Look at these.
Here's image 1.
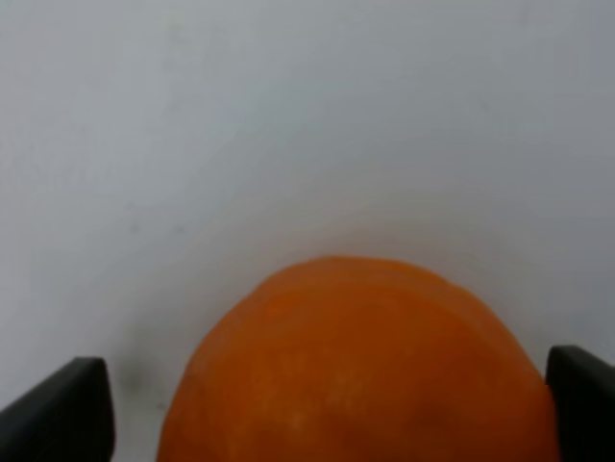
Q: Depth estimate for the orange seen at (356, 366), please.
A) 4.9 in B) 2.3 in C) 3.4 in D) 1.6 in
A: C)
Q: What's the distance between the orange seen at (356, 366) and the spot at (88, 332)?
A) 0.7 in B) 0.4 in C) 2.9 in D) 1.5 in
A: C)
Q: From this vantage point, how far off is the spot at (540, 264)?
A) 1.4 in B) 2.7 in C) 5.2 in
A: C)
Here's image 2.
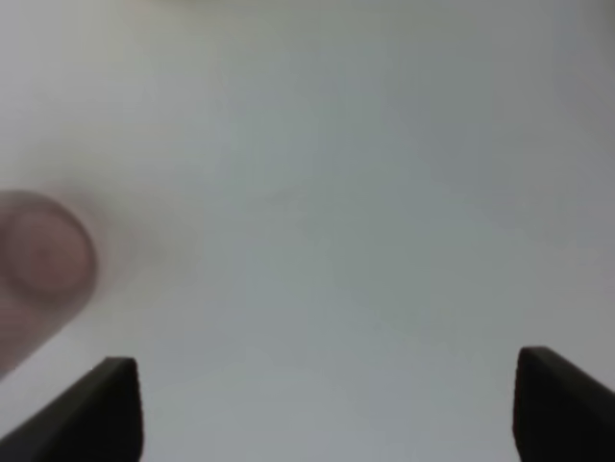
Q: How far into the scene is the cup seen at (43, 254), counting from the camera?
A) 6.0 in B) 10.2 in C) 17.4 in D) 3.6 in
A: B)
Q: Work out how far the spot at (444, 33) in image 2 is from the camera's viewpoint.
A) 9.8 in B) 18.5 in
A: A)
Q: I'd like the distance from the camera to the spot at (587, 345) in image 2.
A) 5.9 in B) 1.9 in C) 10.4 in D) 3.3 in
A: C)
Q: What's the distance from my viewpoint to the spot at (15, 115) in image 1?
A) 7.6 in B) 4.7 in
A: B)
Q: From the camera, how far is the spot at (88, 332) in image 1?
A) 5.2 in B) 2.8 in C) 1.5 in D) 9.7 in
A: A)
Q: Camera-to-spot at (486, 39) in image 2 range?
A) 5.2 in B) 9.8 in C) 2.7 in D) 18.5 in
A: B)
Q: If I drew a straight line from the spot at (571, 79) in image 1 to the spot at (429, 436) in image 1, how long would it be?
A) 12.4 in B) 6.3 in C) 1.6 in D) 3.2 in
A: D)
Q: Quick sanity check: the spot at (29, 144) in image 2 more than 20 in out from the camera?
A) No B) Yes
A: A)
